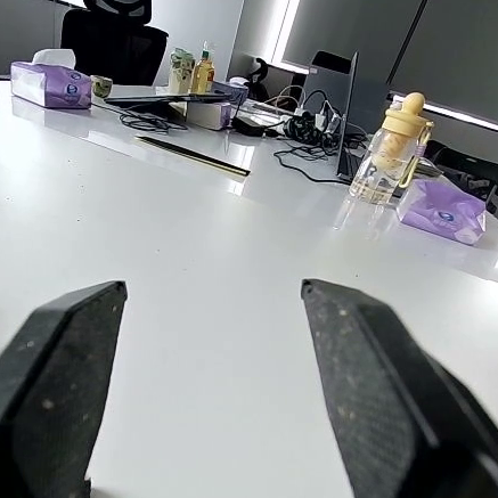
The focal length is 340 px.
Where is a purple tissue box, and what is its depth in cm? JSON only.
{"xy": [433, 206], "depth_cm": 57.8}
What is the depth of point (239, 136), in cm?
92.0
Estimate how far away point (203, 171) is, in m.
0.565
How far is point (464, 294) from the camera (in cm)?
39.9
